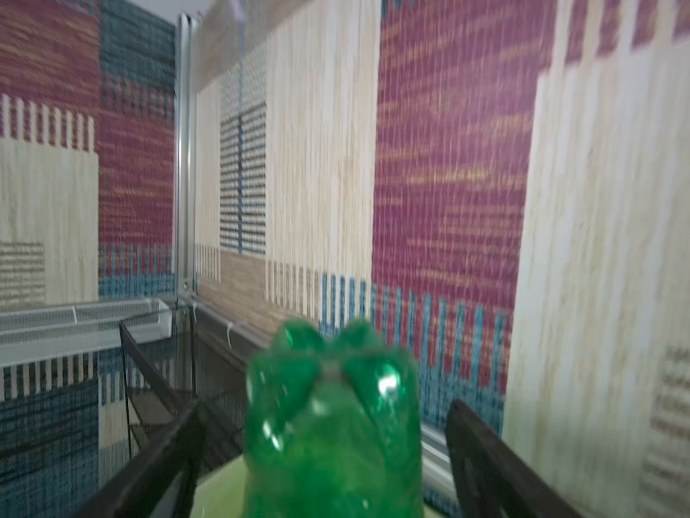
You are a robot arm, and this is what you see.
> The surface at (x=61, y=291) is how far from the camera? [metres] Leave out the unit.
0.496
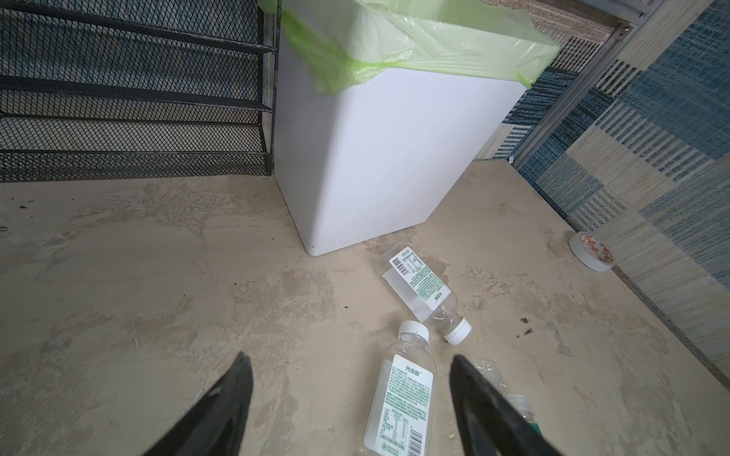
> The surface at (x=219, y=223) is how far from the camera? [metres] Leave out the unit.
0.409
